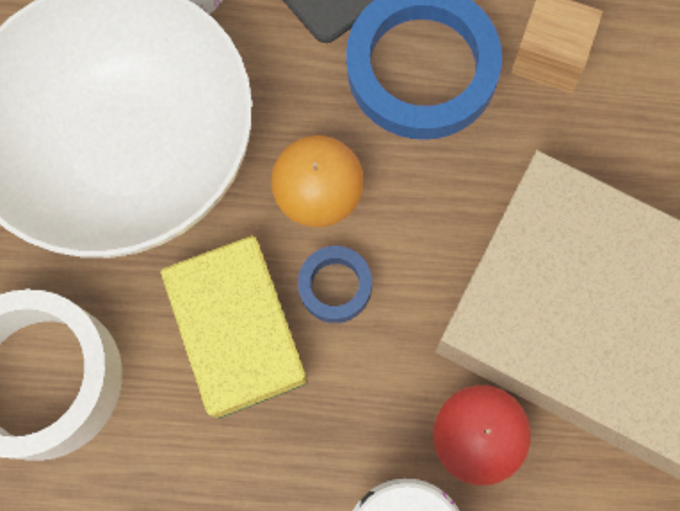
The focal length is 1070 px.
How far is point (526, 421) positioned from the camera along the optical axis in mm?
661

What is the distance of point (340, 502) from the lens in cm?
69.4

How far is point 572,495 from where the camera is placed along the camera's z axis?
2.263 ft

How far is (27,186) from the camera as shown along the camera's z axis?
0.724 meters

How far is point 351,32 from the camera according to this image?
0.737 metres

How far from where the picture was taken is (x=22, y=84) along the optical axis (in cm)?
73.2

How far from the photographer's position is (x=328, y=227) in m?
0.732

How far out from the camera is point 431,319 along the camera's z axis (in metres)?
0.717

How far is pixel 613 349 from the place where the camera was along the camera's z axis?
650 millimetres
